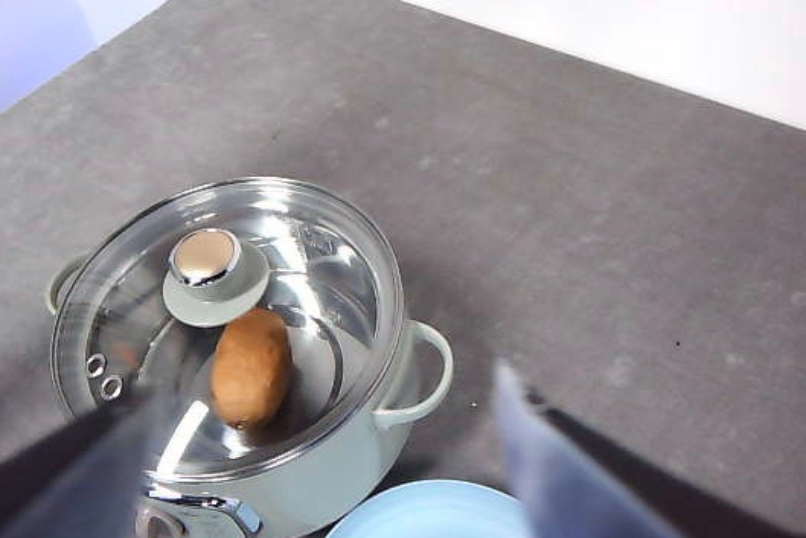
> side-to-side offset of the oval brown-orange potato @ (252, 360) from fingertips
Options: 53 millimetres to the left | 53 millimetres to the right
53 millimetres to the left
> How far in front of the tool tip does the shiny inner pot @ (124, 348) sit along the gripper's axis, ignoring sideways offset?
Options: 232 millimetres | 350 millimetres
350 millimetres
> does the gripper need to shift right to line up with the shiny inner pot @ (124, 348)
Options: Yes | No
No
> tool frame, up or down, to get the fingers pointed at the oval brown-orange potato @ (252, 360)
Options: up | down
down
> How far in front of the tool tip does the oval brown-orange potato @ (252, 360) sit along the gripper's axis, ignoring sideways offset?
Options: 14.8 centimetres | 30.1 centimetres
30.1 centimetres
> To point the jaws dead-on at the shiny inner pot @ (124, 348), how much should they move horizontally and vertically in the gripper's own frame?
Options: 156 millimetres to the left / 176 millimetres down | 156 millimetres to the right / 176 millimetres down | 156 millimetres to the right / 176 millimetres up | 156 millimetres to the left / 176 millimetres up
156 millimetres to the left / 176 millimetres down
